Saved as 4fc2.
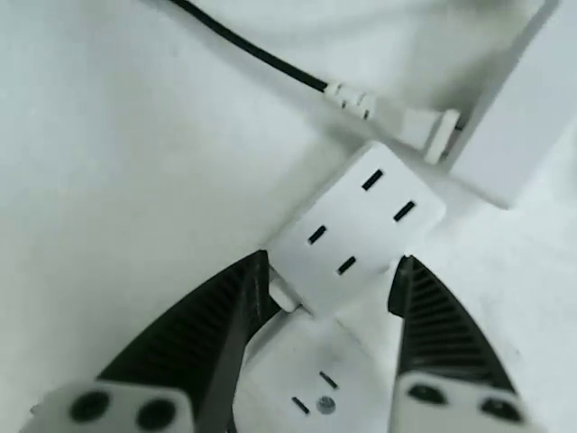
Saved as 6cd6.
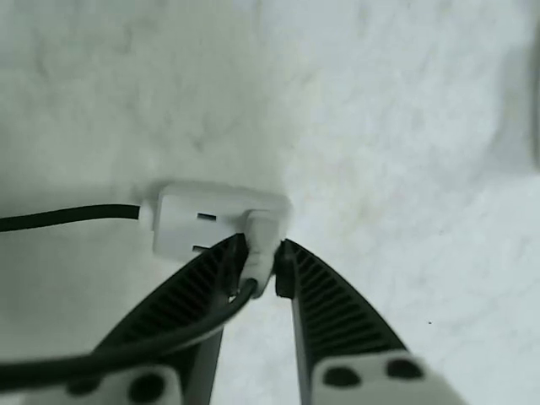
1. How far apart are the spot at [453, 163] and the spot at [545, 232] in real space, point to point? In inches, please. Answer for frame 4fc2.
Approximately 2 inches.
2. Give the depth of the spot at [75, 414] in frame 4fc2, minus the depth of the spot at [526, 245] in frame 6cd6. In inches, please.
-3 inches.
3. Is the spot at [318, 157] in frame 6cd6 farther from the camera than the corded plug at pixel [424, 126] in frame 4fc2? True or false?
True.
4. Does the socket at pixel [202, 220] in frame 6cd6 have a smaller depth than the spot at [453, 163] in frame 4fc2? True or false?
False.
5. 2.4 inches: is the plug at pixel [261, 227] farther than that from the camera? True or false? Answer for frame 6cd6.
True.
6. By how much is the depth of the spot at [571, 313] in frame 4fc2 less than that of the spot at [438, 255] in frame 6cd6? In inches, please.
1 inch.
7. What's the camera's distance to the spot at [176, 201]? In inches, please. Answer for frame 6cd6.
Approximately 5 inches.
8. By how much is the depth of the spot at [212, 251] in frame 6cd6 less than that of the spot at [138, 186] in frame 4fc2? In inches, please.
1 inch.
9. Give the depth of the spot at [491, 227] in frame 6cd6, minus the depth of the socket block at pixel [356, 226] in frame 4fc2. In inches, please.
1 inch.
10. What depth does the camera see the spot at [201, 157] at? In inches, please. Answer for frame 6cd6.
Approximately 6 inches.
